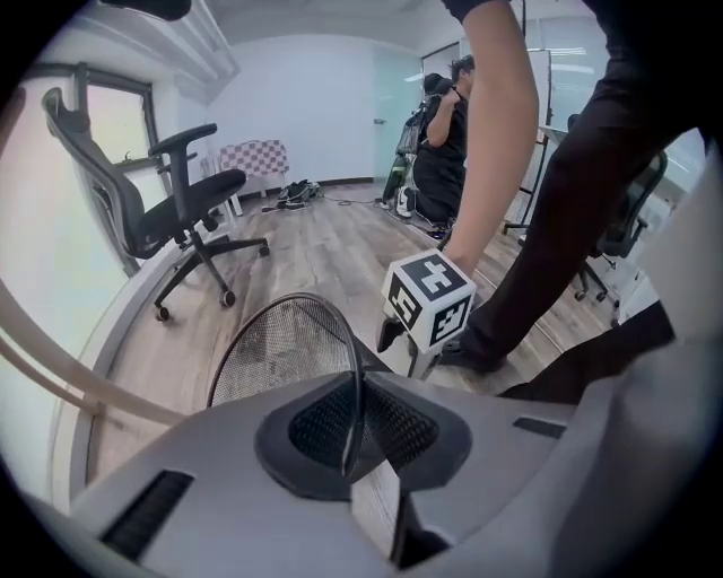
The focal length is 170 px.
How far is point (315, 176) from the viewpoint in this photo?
227.8 cm

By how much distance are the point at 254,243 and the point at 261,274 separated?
208 mm

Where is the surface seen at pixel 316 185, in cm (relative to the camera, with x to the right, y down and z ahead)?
(-50.0, -129.7, 190.7)

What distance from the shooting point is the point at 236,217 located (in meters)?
1.601

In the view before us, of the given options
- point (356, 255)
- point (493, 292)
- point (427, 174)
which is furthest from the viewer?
point (427, 174)

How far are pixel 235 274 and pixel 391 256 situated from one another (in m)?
0.817

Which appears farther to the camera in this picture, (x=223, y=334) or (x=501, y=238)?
(x=501, y=238)

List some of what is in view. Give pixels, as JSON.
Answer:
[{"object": "office chair", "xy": [170, 203]}]

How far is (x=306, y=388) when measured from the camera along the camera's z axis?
8.1cm

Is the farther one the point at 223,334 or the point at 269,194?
the point at 269,194

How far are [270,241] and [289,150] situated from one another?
1.906 metres

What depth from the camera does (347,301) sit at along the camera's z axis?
61.8cm

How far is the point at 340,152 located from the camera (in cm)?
214.8

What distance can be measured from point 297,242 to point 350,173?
2.089 meters

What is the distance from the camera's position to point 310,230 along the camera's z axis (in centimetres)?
112.5

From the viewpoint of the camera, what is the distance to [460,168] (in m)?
0.908

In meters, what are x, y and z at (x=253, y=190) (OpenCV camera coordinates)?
(-1.620, -1.555, 2.205)

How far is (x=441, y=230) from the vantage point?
3.422ft
